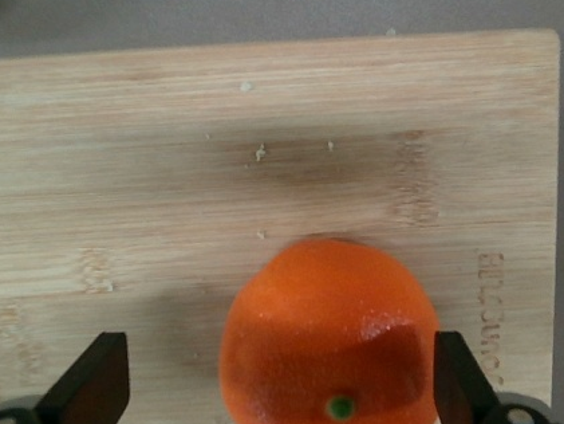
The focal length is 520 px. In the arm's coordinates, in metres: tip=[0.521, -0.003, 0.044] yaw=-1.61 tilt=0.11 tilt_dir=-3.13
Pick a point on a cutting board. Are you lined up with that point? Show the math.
Cutting board: pixel (121, 187)
Where the gripper would land: (282, 343)
Gap right in the image ~ -0.061 m
Gap up in the image ~ 0.042 m
Image right, in the arm's axes = (cos(yaw), sin(yaw)) = (cos(-1.61), sin(-1.61)) = (-0.039, -0.999)
Image up, in the arm's axes = (-sin(yaw), cos(yaw)) = (0.999, -0.039)
Move = gap right * image right + gap up * image up = -0.061 * (-0.039, -0.999) + 0.042 * (0.999, -0.039) = (0.044, 0.059) m
Goal = tip + move = (0.521, -0.003) + (0.044, 0.059) = (0.565, 0.056) m
Length of the move = sqrt(0.044**2 + 0.059**2) = 0.074 m
Lined up (within 0.02 m)? 0.074 >= 0.02, so no
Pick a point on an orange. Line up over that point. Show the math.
Orange: pixel (327, 354)
Where the gripper would land: (282, 343)
Gap right in the image ~ 0.014 m
Gap up in the image ~ 0.005 m (measured parallel to the ground, though from here the point appears below the landing spot)
Image right, in the arm's axes = (cos(yaw), sin(yaw)) = (cos(-1.61), sin(-1.61)) = (-0.039, -0.999)
Image up, in the arm's axes = (-sin(yaw), cos(yaw)) = (0.999, -0.039)
Move = gap right * image right + gap up * image up = 0.014 * (-0.039, -0.999) + 0.005 * (0.999, -0.039) = (0.004, -0.014) m
Goal = tip + move = (0.521, -0.003) + (0.004, -0.014) = (0.525, -0.017) m
Length of the move = sqrt(0.004**2 + (-0.014)**2) = 0.015 m
Lined up already (within 0.02 m)? 0.015 < 0.02, so yes
